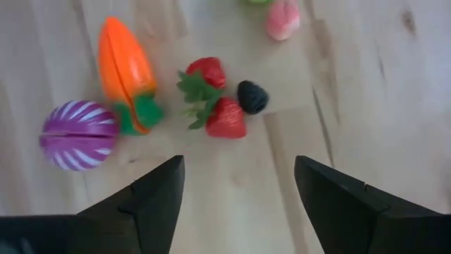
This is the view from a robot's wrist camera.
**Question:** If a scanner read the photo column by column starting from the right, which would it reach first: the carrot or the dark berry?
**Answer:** The dark berry.

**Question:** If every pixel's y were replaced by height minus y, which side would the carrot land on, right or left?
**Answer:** Left.

